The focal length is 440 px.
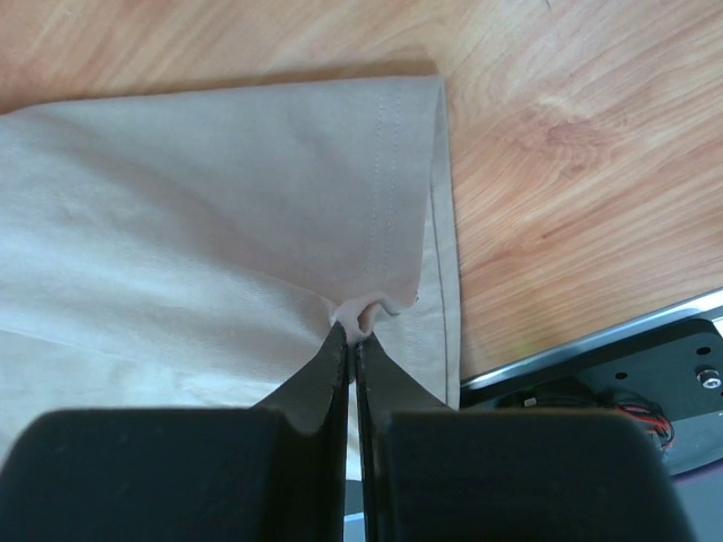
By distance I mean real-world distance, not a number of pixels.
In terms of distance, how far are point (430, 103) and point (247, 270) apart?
122 mm

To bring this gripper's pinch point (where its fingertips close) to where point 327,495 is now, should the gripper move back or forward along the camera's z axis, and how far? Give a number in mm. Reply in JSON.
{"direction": "back", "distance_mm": 90}

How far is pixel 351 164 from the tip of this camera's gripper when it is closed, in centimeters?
8.1

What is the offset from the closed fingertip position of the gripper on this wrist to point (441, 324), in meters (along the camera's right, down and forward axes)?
(0.049, 0.011, 0.098)

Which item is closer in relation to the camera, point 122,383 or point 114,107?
point 114,107

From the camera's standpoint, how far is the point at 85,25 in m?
0.174

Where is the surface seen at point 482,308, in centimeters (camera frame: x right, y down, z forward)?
(6.9, 2.2, 23.8)

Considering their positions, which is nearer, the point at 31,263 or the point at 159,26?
the point at 159,26

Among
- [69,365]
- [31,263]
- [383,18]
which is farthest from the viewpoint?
[69,365]

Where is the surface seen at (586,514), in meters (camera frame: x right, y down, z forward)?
(0.016, 0.017, 0.030)

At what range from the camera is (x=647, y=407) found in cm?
25.9

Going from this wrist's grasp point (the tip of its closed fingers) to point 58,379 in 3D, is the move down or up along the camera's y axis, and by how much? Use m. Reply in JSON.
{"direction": "down", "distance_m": 0.069}

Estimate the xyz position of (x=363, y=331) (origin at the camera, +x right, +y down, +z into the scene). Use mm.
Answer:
(2, 19, 131)

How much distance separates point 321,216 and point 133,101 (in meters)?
0.096

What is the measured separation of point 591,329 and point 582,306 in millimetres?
19

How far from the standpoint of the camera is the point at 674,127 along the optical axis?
165 mm

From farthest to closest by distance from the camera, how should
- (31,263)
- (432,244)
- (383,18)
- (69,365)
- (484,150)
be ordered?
(69,365)
(31,263)
(432,244)
(484,150)
(383,18)

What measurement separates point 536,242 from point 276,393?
162mm

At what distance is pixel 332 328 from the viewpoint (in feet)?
0.443

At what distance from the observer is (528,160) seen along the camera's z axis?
0.597 ft

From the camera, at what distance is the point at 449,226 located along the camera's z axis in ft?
0.677

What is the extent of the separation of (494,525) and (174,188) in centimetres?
21.4

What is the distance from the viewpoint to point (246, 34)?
0.167 m

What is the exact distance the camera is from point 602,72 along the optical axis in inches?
6.19

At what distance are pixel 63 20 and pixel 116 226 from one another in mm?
90

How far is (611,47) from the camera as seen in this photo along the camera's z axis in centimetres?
15.2

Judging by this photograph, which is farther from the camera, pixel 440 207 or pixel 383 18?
pixel 440 207
